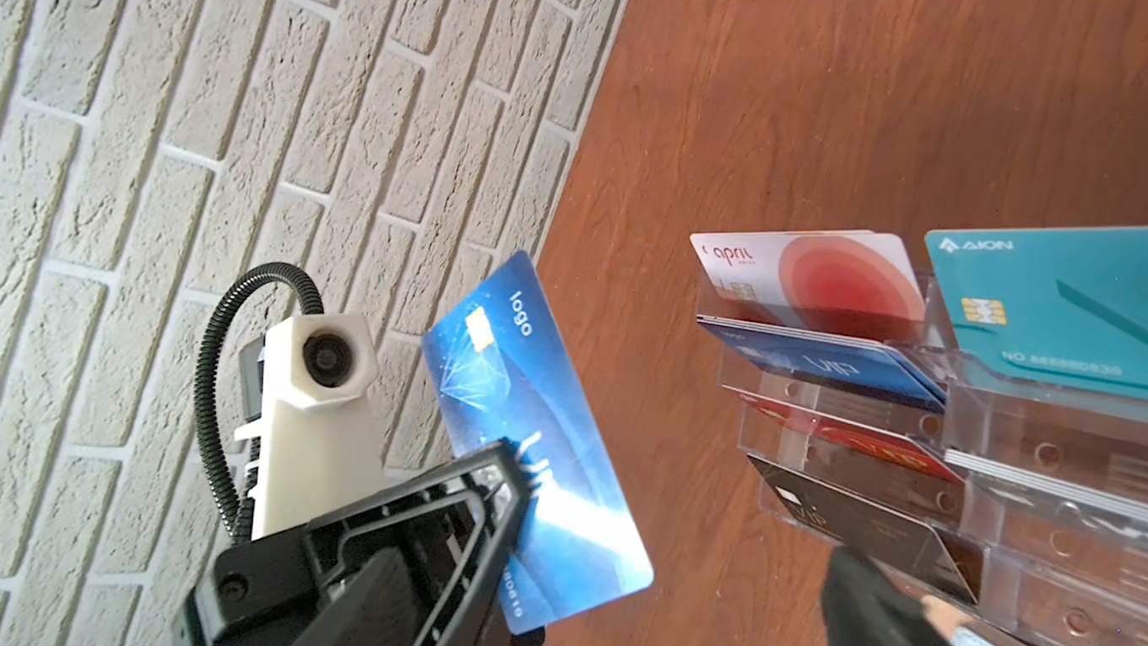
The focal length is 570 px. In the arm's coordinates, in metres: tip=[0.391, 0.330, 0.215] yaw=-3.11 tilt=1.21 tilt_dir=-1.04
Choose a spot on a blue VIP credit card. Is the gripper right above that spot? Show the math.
Blue VIP credit card: pixel (531, 430)
Spot straight below the gripper: (1048, 579)
Offset right in the picture ≈ -0.052 m
Offset up in the picture ≈ 0.035 m
Picture right, in the arm's axes = (cos(yaw), sin(yaw)) = (cos(-3.11), sin(-3.11)) = (-1.000, -0.032)
Picture up, in the arm's axes = (-sin(yaw), cos(yaw)) = (0.032, -1.000)
Move = offset right * picture right + offset up * picture up = -0.052 * (-1.000, -0.032) + 0.035 * (0.032, -1.000) = (0.053, -0.033) m
Target = tip + move = (0.391, 0.330) + (0.053, -0.033) = (0.444, 0.297) m
Distance to move = sqrt(0.053^2 + (-0.033)^2) = 0.062 m
Lined up (within 0.02 m)? 0.062 >= 0.02, so no
